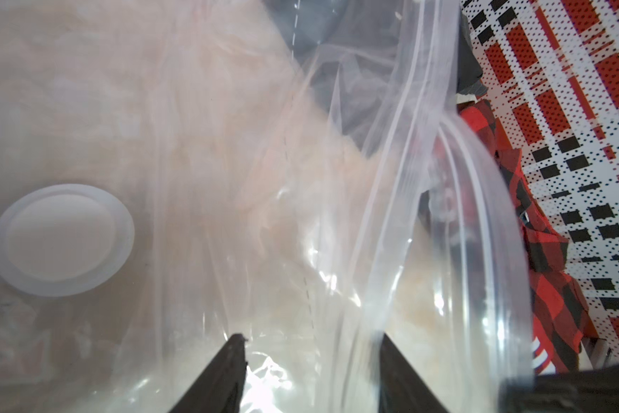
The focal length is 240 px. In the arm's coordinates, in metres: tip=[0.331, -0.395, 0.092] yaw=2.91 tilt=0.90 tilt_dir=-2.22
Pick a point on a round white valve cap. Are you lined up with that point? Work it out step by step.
Round white valve cap: pixel (62, 239)
Going straight down, the gripper lands at: (253, 325)
Gap right in the image ~ -0.109 m
Gap up in the image ~ 0.045 m
Image right, in the arm's axes = (cos(yaw), sin(yaw)) = (cos(2.91), sin(2.91)) = (-0.973, 0.230)
Image up, in the arm's axes = (-sin(yaw), cos(yaw)) = (-0.230, -0.973)
Move = gap right * image right + gap up * image up = -0.109 * (-0.973, 0.230) + 0.045 * (-0.230, -0.973) = (0.096, -0.069) m
Target = tip + move = (0.331, -0.395) + (0.096, -0.069) = (0.427, -0.464) m
Length of the move = sqrt(0.096**2 + (-0.069)**2) = 0.118 m
Lined up (within 0.02 m)? 0.118 >= 0.02, so no
